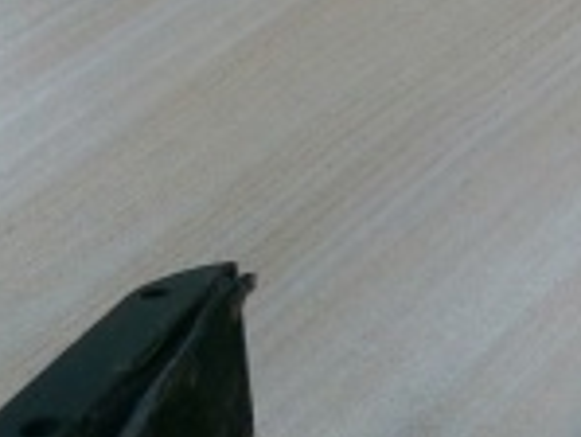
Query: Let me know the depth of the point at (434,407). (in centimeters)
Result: Approx. 12.9 centimeters.
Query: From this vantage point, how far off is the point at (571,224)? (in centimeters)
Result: Approx. 14.1 centimeters.
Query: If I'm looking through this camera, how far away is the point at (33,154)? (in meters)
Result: Approx. 0.171 meters.
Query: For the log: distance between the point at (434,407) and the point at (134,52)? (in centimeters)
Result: Approx. 9.5 centimeters.
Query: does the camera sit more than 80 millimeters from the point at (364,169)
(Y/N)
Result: Y.
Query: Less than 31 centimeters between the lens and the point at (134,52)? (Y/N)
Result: Y.
